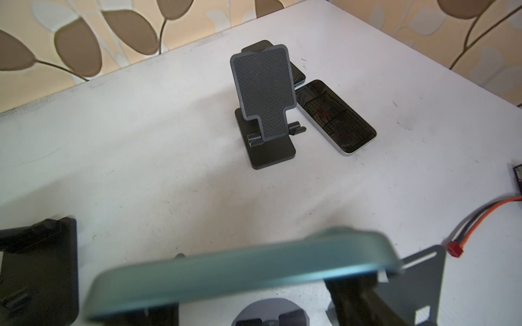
If you measured the phone at (334, 118) with a tape, what would you get along its longest side?
[A] 14.4 cm
[B] 3.5 cm
[C] 1.7 cm
[D] 7.1 cm

A

How far apart, point to point, are the phone at (334, 118) and the black folding stand at (261, 70)?
[A] 31.8 cm
[B] 15.5 cm
[C] 65.1 cm
[D] 133.4 cm

B

Let me know the depth of the rectangular stand at (276, 151).
[A] 27.3 cm
[B] 48.9 cm

A

